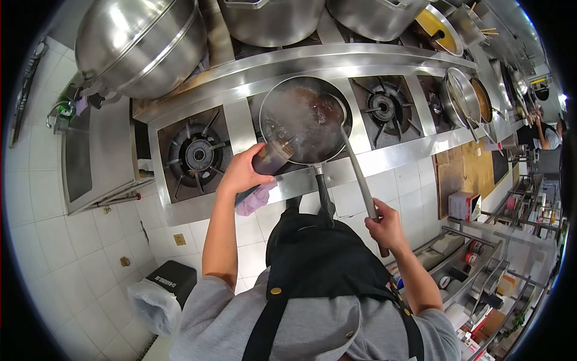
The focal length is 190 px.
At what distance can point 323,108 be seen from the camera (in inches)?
22.65

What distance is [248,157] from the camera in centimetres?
40.5

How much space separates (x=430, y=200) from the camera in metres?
1.43

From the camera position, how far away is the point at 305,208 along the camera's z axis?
4.402 ft

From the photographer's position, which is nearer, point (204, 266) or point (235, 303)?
point (235, 303)

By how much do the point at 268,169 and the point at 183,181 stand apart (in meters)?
0.39

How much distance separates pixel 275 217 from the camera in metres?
1.32

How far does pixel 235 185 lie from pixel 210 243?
13.9 cm

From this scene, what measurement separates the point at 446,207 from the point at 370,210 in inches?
71.52

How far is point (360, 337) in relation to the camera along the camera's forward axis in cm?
14.3

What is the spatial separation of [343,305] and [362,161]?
55.9 centimetres

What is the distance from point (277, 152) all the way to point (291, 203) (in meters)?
0.96

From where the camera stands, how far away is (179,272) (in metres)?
1.19

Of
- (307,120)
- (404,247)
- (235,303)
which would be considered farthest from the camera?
(307,120)

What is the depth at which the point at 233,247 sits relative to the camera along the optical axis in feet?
1.24

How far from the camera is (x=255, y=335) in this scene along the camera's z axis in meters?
0.15

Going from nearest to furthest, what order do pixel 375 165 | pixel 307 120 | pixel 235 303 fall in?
pixel 235 303 → pixel 307 120 → pixel 375 165

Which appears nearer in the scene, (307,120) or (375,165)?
(307,120)

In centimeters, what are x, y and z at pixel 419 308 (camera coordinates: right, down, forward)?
(29.6, 30.1, 26.1)

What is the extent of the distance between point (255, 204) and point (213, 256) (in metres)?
0.27

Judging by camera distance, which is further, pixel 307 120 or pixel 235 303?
pixel 307 120

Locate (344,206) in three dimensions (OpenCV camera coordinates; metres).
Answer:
(0.429, 0.246, 1.417)

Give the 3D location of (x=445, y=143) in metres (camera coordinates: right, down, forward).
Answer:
(0.784, -0.161, 0.686)
